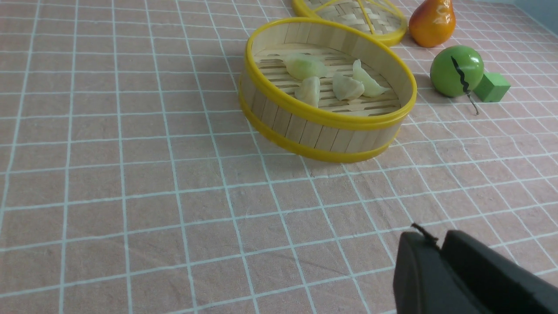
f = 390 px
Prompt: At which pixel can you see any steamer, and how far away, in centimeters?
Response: 322,127, 43.2 centimeters

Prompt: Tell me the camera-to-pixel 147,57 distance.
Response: 52.4 centimeters

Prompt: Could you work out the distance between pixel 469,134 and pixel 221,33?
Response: 40.6 centimeters

